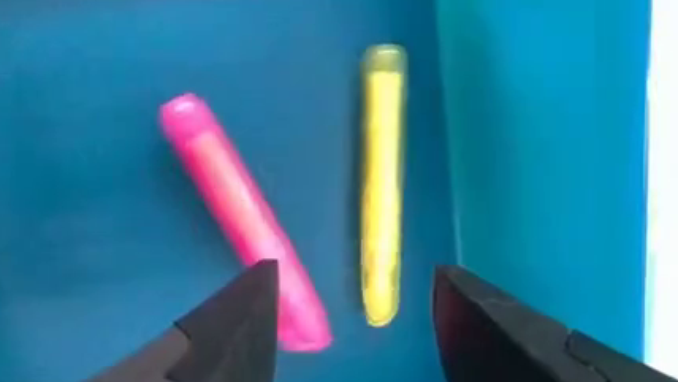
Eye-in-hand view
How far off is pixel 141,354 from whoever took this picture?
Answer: 6 cm.
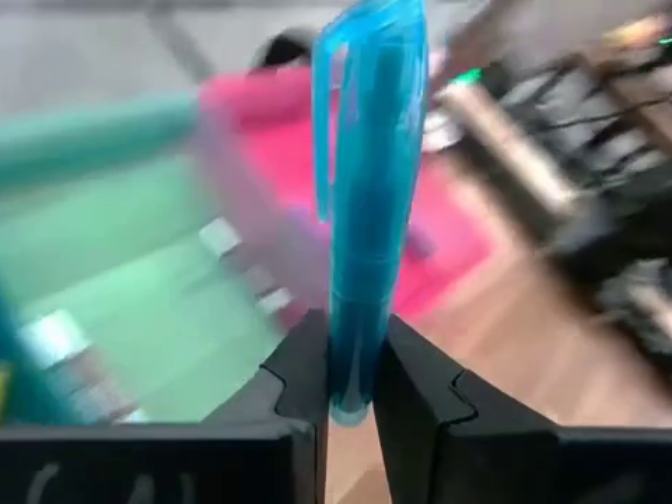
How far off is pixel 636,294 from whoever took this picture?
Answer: 60 cm.
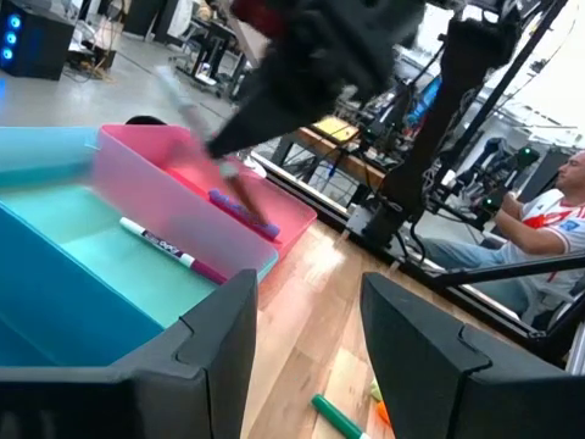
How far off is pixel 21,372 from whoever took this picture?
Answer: 3 cm.
